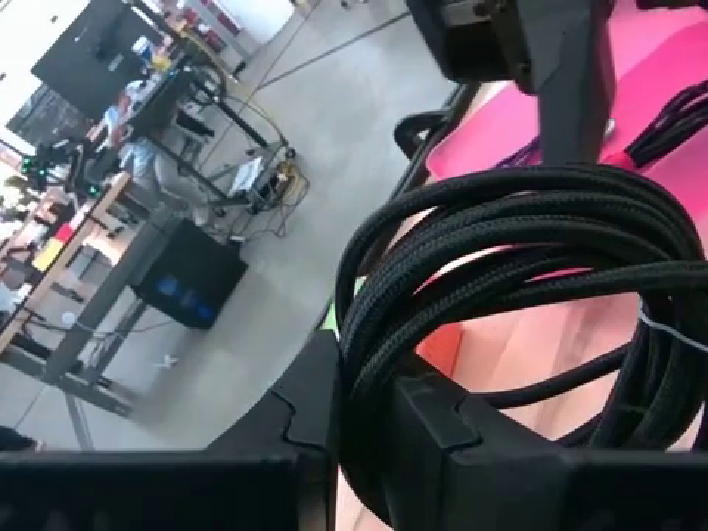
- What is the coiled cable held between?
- The gripper's black jaws.
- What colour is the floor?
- The floor is grey.
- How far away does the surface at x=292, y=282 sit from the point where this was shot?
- Close to 8 ft.
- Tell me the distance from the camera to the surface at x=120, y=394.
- 9 ft, roughly.
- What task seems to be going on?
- The gripper seems to be picking up or moving a bundled cable.
